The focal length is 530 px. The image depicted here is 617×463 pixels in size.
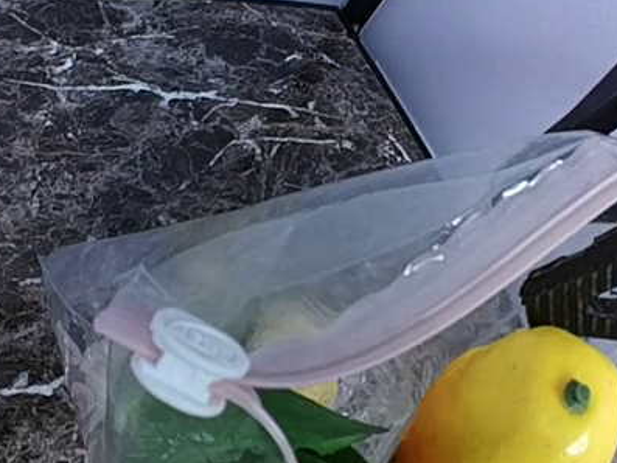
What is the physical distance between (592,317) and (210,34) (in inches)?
19.75

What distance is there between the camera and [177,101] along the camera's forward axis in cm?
46.2

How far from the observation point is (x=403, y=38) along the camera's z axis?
682 millimetres

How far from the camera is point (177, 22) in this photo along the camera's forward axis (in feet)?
1.69

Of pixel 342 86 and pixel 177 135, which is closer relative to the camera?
pixel 177 135

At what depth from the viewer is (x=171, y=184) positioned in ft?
1.36

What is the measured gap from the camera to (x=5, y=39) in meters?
0.40

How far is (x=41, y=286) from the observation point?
325mm

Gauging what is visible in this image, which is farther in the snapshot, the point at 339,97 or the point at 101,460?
the point at 339,97

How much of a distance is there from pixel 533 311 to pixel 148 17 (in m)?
0.50

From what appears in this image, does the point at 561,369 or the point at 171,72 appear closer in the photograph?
the point at 561,369

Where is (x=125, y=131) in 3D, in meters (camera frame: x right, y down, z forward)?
(-0.152, -0.083, 0.419)

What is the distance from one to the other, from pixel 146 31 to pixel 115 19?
3.5 cm

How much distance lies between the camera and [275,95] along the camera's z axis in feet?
1.73

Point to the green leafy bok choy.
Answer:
[224, 457]

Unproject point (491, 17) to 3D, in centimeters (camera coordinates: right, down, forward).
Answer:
(21.9, -25.0, 57.2)

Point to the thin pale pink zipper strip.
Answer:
[426,294]

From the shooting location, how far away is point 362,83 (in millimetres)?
610

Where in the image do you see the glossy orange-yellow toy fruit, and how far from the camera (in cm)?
(504, 449), 10.3 cm
